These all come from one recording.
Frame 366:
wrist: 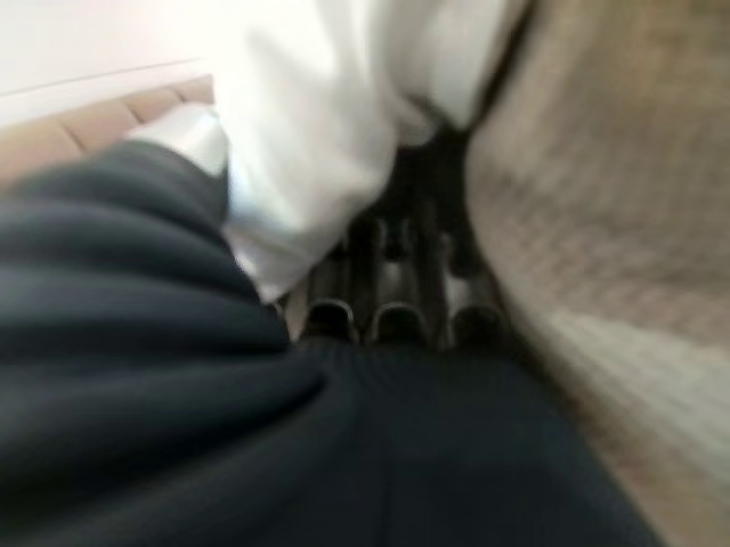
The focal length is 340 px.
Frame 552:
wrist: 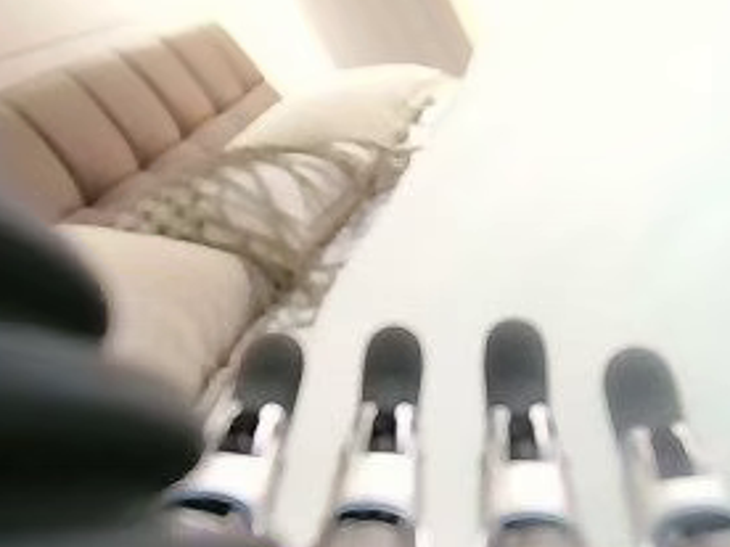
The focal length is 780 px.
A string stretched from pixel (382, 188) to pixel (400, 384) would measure 102.9 centimetres.
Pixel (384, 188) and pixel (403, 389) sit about 103.9 centimetres from each other.
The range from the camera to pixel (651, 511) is 10.6 centimetres.
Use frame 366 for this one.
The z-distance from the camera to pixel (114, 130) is 76.7 centimetres.
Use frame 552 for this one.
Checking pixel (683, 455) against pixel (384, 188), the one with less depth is pixel (683, 455).
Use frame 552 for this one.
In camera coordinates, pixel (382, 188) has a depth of 115.9 centimetres.
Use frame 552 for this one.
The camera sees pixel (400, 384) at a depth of 14.1 centimetres.
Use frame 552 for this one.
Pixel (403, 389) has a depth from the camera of 13.9 centimetres.
